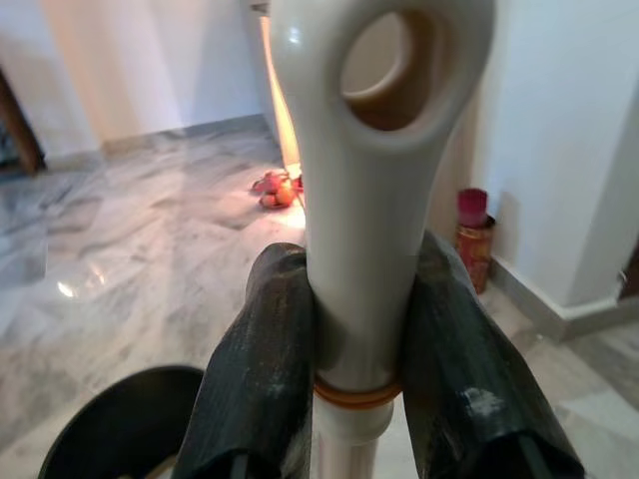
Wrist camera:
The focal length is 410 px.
What's the z-distance of pixel column 330, row 262 from the camera (m)?

0.070

depth check: pixel column 581, row 141 vs pixel column 29, row 354, which is farther

pixel column 29, row 354

What's the depth to pixel column 211, row 315 (m)?

1.203

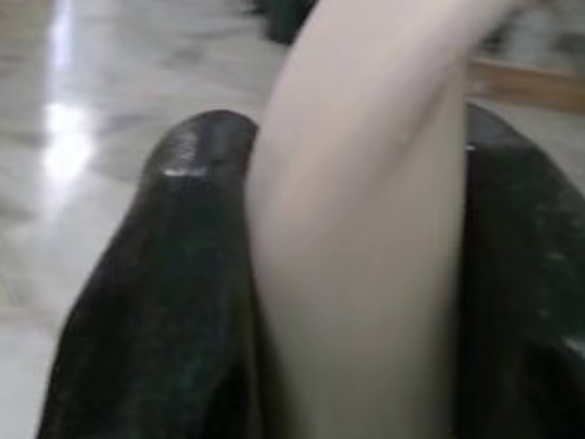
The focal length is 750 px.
What's the z-distance of pixel column 417, row 197 from the camera (m)?

0.062

What's the depth to pixel column 289, row 401 (m)?

0.070

